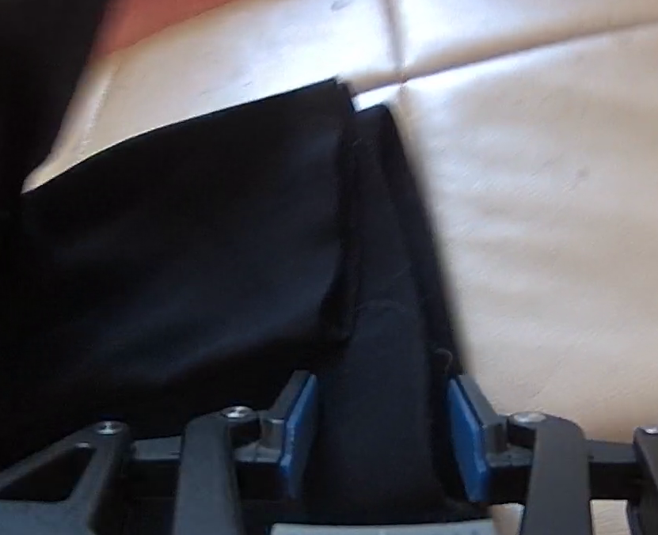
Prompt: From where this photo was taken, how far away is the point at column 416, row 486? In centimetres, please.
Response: approximately 13.1 cm

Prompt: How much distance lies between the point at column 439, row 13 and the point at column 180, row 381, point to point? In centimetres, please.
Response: approximately 20.8 cm

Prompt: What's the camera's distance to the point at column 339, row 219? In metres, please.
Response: approximately 0.179 m

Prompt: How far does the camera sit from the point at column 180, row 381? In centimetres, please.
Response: approximately 16.5 cm

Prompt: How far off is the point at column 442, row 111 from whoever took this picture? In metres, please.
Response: approximately 0.228 m

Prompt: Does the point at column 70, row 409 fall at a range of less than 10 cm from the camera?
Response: no

